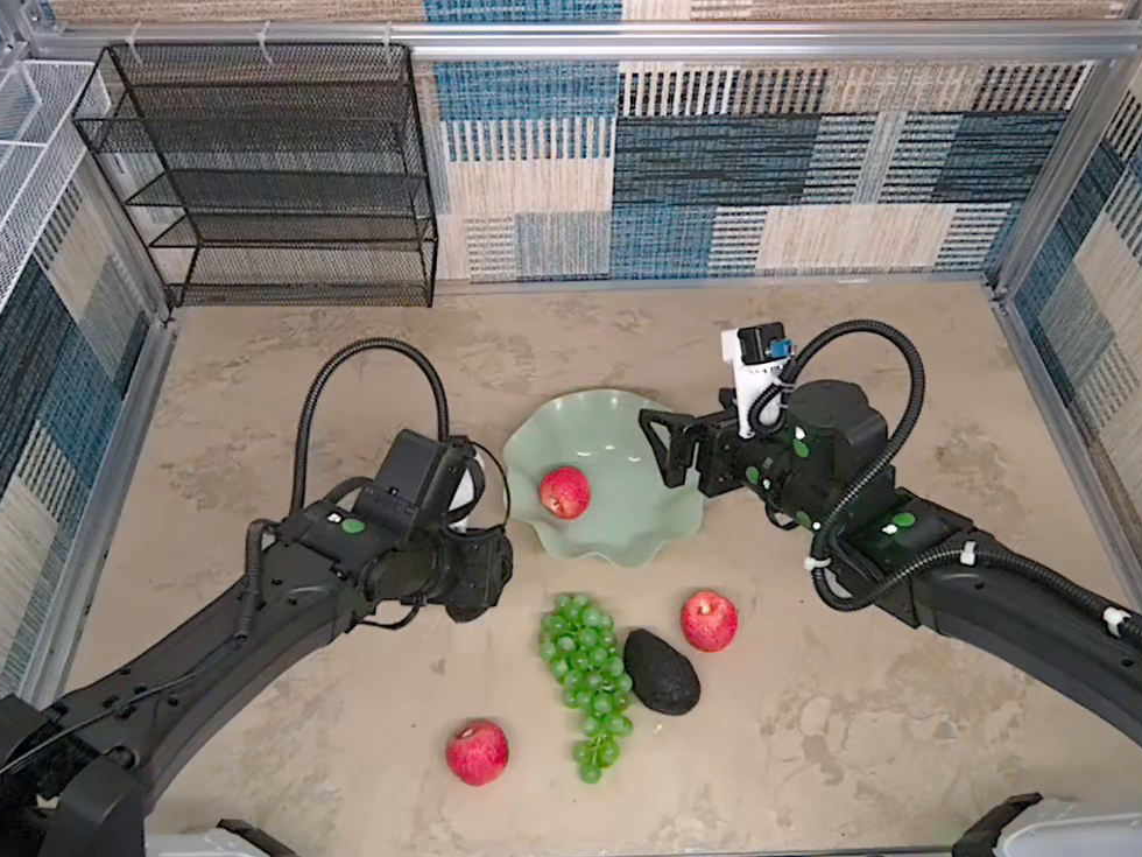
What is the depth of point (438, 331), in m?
1.19
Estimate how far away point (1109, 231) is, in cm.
104.7
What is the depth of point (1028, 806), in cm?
66.7
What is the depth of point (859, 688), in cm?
88.0
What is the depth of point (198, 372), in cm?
114.9
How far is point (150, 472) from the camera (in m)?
1.06
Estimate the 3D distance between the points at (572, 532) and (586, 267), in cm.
43.0
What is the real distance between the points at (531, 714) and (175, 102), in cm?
79.9
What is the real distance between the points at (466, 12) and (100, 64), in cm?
38.7
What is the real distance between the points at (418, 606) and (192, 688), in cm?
27.3
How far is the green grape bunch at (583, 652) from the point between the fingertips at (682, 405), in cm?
26.3
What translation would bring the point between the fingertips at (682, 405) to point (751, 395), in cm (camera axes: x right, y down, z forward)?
4.1, -1.2, -10.6
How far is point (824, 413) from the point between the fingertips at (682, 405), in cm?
21.1
